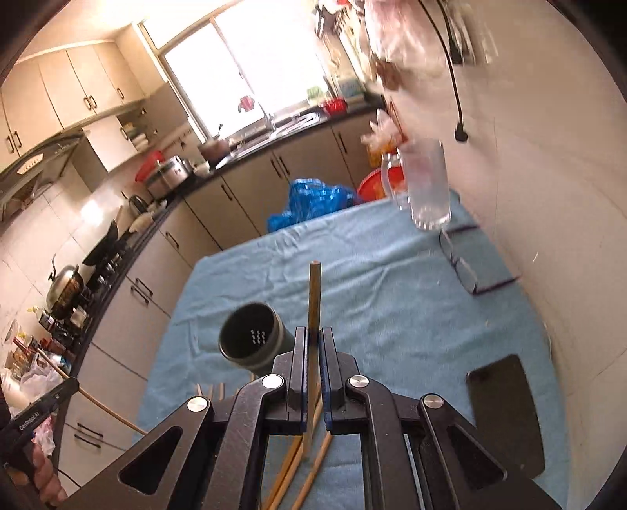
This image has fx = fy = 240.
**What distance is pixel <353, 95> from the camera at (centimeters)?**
132.0 centimeters

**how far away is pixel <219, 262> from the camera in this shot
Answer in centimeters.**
61.9 centimeters

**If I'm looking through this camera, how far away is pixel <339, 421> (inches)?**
2.6 inches

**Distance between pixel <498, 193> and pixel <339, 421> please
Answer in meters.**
0.586 meters

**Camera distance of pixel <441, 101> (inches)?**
18.7 inches

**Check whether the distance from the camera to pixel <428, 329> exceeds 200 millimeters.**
Yep

